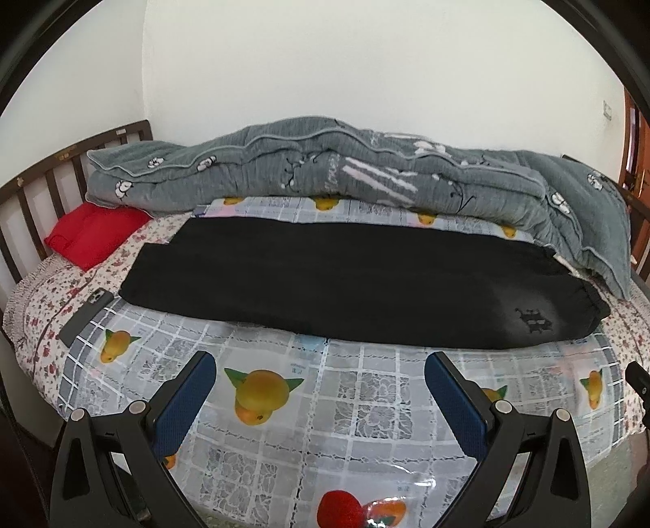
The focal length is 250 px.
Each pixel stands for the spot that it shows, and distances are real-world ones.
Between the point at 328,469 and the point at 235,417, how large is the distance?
106mm

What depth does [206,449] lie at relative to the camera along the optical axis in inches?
7.43

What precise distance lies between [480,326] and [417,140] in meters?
0.54

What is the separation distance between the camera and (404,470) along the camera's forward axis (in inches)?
6.91

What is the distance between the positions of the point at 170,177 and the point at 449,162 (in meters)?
0.76

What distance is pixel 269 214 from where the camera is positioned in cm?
57.2

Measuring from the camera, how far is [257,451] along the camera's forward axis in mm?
194

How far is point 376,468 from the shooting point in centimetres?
18.0

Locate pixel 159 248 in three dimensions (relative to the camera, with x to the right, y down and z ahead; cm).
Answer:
(-30.4, -6.1, 39.4)

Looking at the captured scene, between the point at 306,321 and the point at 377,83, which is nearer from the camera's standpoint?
the point at 306,321

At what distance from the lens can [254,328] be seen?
31.1 cm

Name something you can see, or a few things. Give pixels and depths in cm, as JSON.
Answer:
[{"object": "black pants", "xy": [345, 280], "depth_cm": 35.9}]

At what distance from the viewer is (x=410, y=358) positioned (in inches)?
10.72

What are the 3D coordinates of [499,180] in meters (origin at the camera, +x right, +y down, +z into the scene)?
(0.431, -0.246, 0.456)

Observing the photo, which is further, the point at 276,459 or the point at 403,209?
the point at 403,209

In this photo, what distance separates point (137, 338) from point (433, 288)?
43.9 centimetres

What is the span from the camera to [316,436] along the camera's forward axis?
0.21 m

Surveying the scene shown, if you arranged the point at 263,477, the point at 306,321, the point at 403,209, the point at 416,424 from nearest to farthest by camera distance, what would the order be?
the point at 263,477 → the point at 416,424 → the point at 306,321 → the point at 403,209
